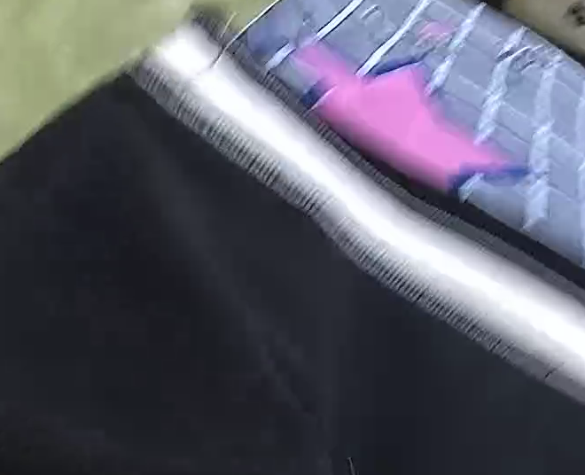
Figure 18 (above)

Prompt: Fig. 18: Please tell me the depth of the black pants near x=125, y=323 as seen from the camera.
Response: 12.2 cm

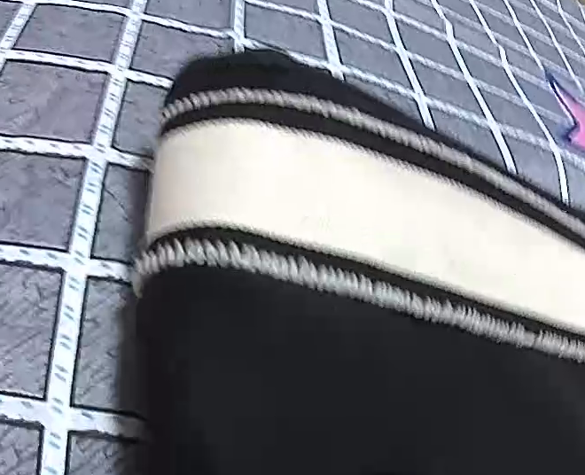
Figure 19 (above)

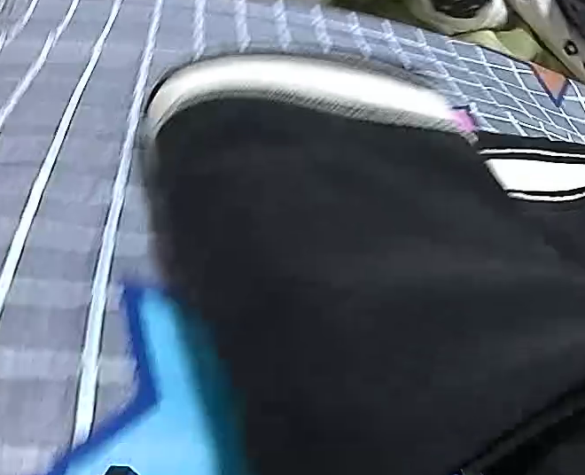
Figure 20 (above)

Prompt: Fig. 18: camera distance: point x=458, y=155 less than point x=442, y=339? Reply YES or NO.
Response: NO

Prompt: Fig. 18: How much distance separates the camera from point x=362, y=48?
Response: 35.6 cm

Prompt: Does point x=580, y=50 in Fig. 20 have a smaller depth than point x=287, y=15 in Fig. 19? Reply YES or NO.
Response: NO

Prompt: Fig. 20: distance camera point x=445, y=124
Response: 29.2 cm

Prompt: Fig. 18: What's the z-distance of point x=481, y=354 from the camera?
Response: 17.7 cm

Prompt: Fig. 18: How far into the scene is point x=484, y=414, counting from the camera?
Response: 16.0 cm

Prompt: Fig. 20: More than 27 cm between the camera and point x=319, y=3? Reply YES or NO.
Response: YES

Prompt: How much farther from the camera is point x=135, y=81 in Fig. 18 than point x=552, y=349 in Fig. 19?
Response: 4.8 cm

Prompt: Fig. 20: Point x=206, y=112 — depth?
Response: 26.0 cm

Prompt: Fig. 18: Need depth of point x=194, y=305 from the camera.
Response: 13.0 cm

